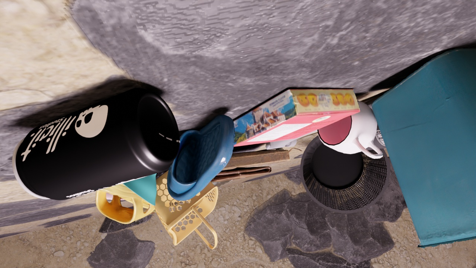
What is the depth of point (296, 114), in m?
0.499
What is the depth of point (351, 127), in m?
0.520
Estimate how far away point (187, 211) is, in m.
0.656
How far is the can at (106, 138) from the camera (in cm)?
33.3
